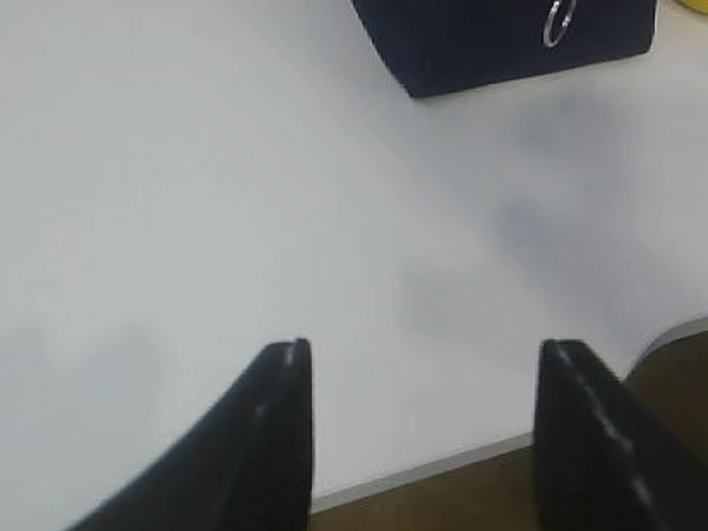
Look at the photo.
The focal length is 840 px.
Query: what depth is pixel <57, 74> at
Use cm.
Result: 43.5 centimeters from the camera.
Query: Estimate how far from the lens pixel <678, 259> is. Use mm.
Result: It's about 376 millimeters away.
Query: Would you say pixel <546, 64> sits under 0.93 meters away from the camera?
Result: yes
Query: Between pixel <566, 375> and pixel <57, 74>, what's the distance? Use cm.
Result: I get 39.1 centimeters.
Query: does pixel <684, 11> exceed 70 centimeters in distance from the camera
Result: no
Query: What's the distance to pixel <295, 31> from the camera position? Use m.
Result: The camera is 0.454 meters from pixel <295, 31>.
